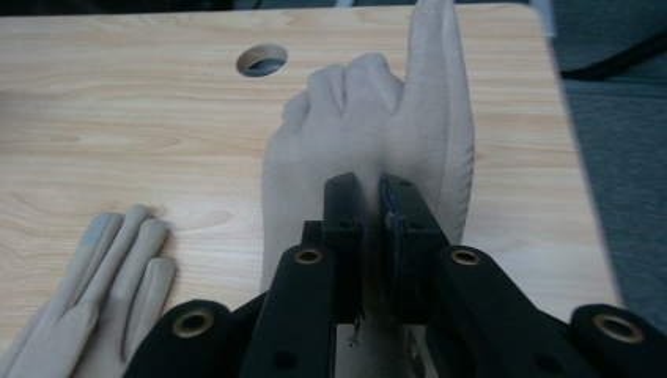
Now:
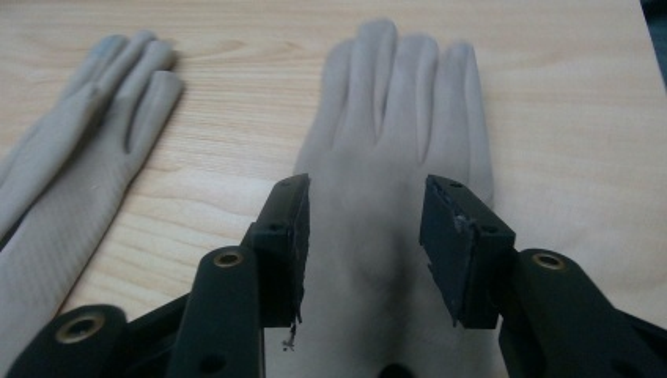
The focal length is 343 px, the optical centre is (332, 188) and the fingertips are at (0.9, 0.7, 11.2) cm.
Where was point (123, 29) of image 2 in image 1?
[116, 190]
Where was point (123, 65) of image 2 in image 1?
[117, 256]
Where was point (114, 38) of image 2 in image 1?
[108, 218]
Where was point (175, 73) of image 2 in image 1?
[168, 253]
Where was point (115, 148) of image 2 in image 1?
[112, 361]
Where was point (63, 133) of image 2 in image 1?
[63, 364]
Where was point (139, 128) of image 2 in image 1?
[134, 329]
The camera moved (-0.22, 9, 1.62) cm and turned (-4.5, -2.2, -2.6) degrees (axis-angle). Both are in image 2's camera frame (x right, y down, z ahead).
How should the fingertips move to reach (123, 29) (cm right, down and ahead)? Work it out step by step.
Same point in image 1: (116, 190)
Lens distortion: small
Without the rotation = (116, 190) rotated by (4.5, 2.2, 2.6) degrees = (134, 154)
Disparity in y = 154 - 29 = 125 px
Pixels from centre = 154 - 188 = -34 px
Depth = (focal length * move down - pixels from centre * move ahead) / disparity = (343 * 9 - (-34) * 1.62) / 125 = (3087 - (-55.08)) / 125 = 3142.08 / 125 = 25.1 cm
Right of the camera ~ -15.5 cm
Down from the camera ~ -11.8 cm
Offset = (right, down, depth) - fingertips = (-15.5, -11.8, 25.1) - (0.9, 0.7, 11.2) = (-16.4, -12.5, 13.9) cm
Between the fingers? no
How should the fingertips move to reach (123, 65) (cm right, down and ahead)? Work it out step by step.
Same point in image 1: (117, 256)
Lens distortion: small
Without the rotation = (117, 256) rotated by (4.5, 2.2, 2.6) degrees = (135, 218)
Disparity in y = 218 - 65 = 153 px
Pixels from centre = 218 - 188 = 30 px
Depth = (focal length * move down - pixels from centre * move ahead) / disparity = (343 * 9 - 30 * 1.62) / 153 = (3087 - 48.6) / 153 = 3038.4 / 153 = 19.9 cm
Right of the camera ~ -12.3 cm
Down from the camera ~ -7.2 cm
Offset = (right, down, depth) - fingertips = (-12.3, -7.2, 19.9) - (0.9, 0.7, 11.2) = (-13.2, -7.9, 8.7) cm
Between the fingers? no
